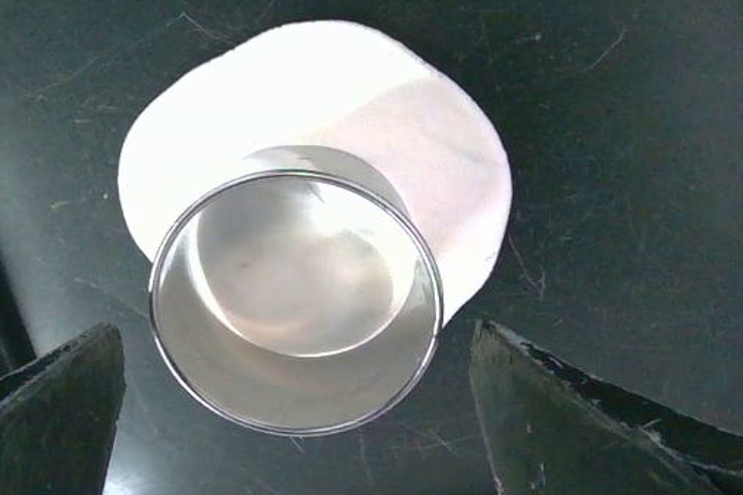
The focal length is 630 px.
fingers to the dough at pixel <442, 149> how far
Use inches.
I estimate 2.5 in.
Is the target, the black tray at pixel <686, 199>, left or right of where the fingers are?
I'd say right.
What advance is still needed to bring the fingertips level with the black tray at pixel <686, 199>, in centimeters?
About 4.4 cm along the axis.
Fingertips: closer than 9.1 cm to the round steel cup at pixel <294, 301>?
Yes
